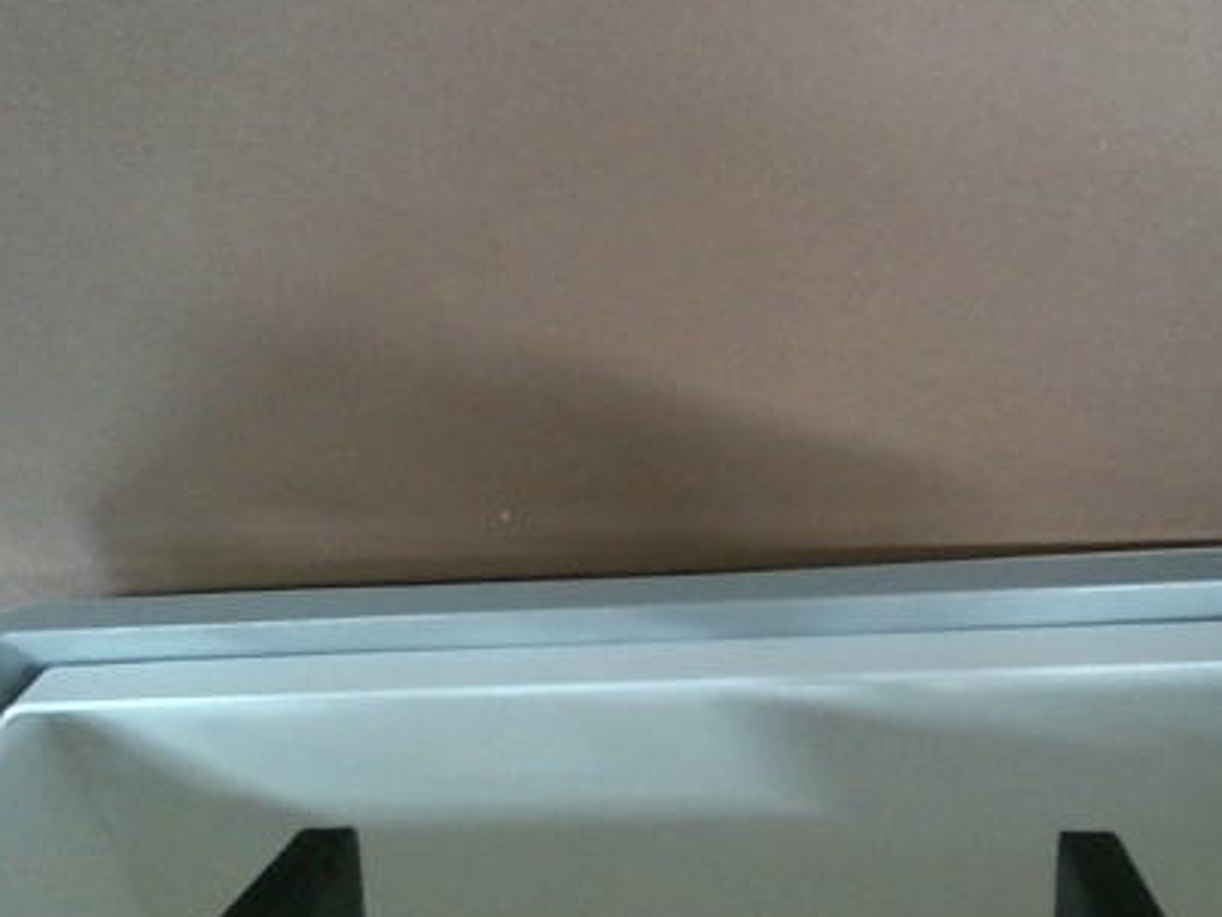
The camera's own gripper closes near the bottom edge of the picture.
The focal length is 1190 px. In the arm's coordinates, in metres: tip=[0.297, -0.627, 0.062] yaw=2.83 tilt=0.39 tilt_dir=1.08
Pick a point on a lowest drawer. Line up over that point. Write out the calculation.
Lowest drawer: pixel (717, 763)
Going straight down, the gripper lands at: (709, 901)
Offset right in the image ~ -0.004 m
Offset up in the image ~ -0.013 m (measured in the arm's xy plane; from this camera angle, the point appears above the landing spot)
Image right, in the arm's axes = (cos(yaw), sin(yaw)) = (cos(2.83), sin(2.83)) = (-0.952, 0.307)
Image up, in the arm's axes = (-sin(yaw), cos(yaw)) = (-0.307, -0.952)
Move = offset right * image right + offset up * image up = -0.004 * (-0.952, 0.307) + (-0.013) * (-0.307, -0.952) = (0.008, 0.011) m
Target = tip + move = (0.297, -0.627) + (0.008, 0.011) = (0.305, -0.616) m
Distance to move = sqrt(0.008**2 + 0.011**2) = 0.014 m
Already lined up (within 0.02 m)? 0.014 < 0.02, so yes
